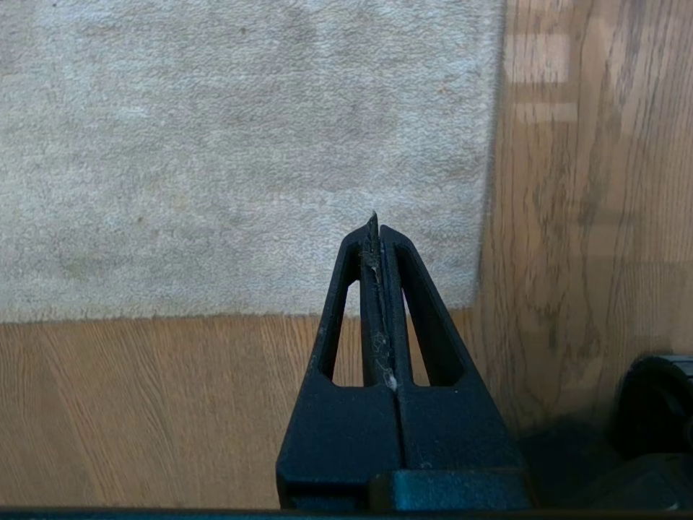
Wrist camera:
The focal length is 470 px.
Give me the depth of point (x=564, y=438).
0.506 meters

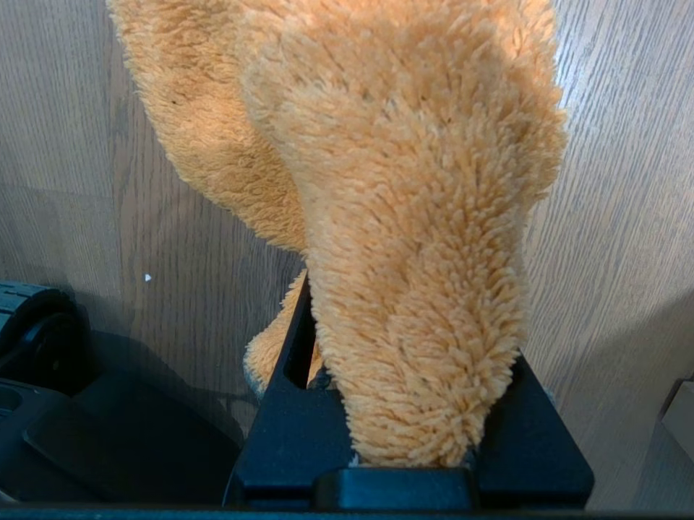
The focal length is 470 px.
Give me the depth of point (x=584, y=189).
0.436 meters

